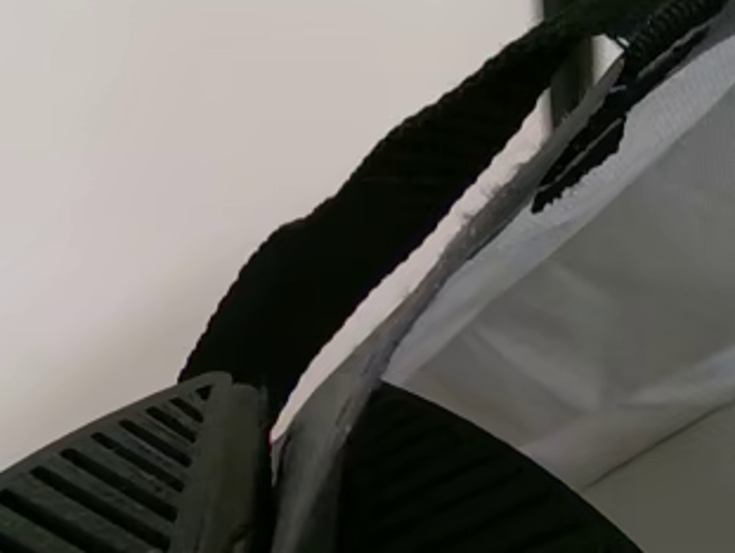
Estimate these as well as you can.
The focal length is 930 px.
- which one is more distant the spot at pixel [41, 46] or the spot at pixel [341, 53]
- The spot at pixel [341, 53].
- Given the spot at pixel [161, 10] and the spot at pixel [74, 421], return the one closer to the camera.
- The spot at pixel [161, 10].
- Would you say the spot at pixel [1, 126] sits under 7 inches away from the camera? Yes or no?
- No.
- Would the spot at pixel [138, 67] be more than 8 inches from the camera in this shot? Yes or no?
- Yes.
